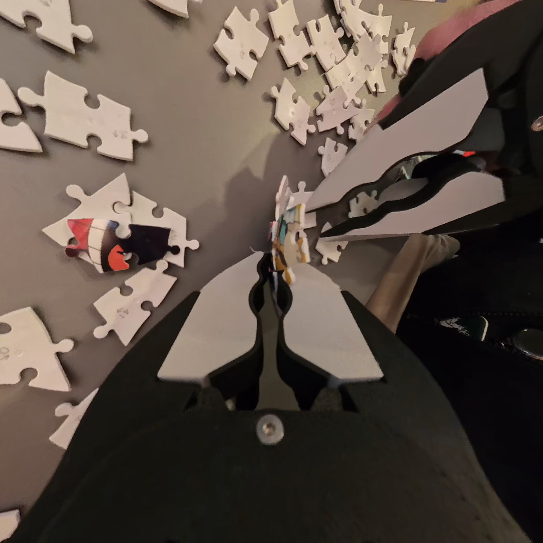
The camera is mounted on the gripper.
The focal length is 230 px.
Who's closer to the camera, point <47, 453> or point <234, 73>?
Point <47, 453> is the nearer one.
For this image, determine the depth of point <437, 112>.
The camera is 10.8cm from point <437, 112>.
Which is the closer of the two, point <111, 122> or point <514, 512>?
Point <111, 122> is closest.
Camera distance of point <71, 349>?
Roughly 10.5cm.
